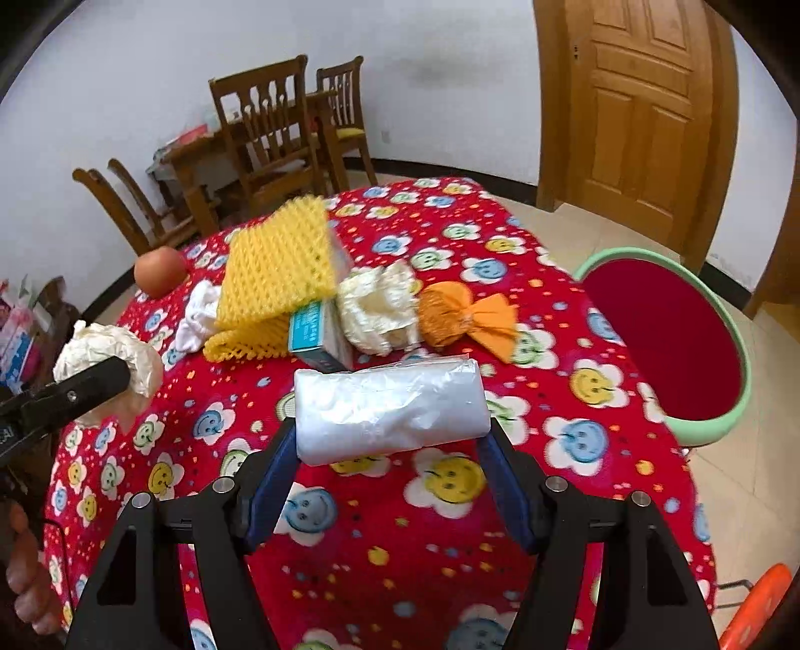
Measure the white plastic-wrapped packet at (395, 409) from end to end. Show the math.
Physical span ≈ 6.6 cm
Edges: (296, 418), (486, 402)
Span in the image = √((486 - 296)² + (418 - 402)²) = 191 px
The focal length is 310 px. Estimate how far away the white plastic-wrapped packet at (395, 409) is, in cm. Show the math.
Distance from the camera = focal length × physical span / span in the image = 310 × 6.6 / 191 = 10.7 cm
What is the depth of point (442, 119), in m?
1.479
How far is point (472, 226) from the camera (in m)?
0.302
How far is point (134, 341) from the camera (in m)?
0.123
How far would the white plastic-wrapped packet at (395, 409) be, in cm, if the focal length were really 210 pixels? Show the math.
Distance from the camera = focal length × physical span / span in the image = 210 × 6.6 / 191 = 7.3 cm
